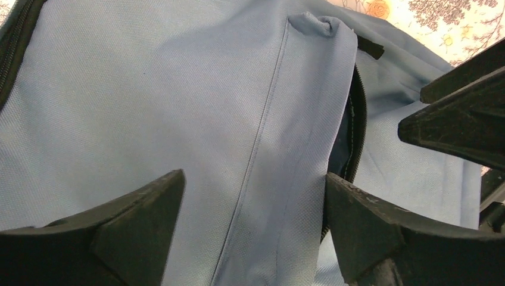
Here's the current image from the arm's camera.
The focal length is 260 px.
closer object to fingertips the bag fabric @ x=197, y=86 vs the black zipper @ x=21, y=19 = the bag fabric
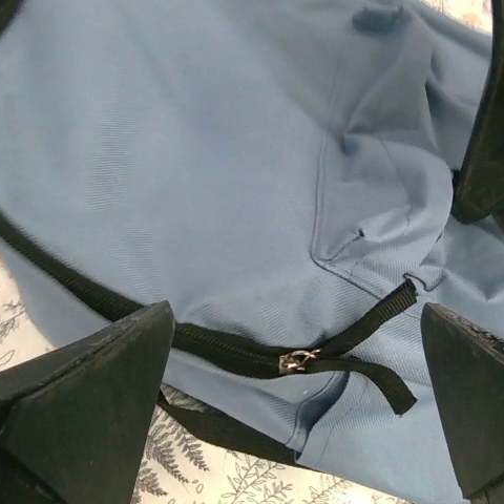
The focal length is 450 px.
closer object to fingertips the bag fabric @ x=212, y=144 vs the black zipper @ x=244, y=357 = the black zipper
